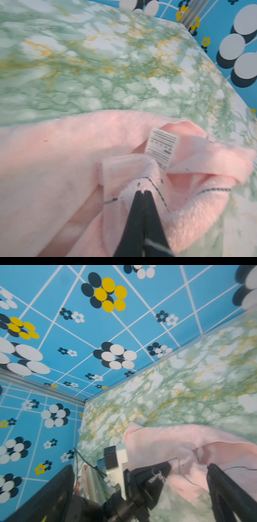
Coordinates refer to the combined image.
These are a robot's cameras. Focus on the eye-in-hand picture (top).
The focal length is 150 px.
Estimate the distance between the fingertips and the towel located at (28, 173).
0.096 m.
